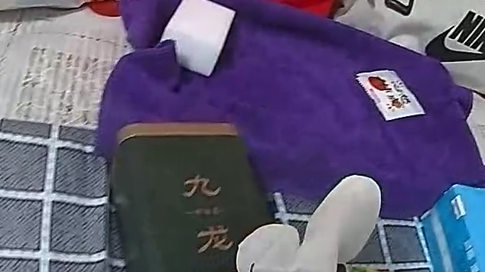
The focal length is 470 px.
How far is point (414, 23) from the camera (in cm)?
50.5
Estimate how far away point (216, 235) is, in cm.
24.3
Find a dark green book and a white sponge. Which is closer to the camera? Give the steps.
Dark green book: at (186, 192), depth ≈ 25.1 cm
White sponge: at (198, 27), depth ≈ 38.4 cm
Comparison: 25.1 < 38.4
Answer: dark green book
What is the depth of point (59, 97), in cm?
33.1
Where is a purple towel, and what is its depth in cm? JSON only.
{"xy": [288, 85], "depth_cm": 43.9}
